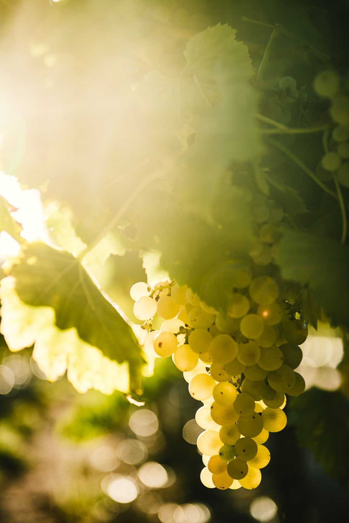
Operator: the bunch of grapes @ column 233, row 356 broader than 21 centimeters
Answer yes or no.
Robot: No
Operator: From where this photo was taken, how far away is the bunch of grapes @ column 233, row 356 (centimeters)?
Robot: 31 centimeters
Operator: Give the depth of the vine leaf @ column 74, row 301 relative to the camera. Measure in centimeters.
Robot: 35 centimeters
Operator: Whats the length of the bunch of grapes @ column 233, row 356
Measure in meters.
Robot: 0.17 meters
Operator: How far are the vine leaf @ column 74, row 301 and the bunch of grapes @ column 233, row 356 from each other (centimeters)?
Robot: 11 centimeters
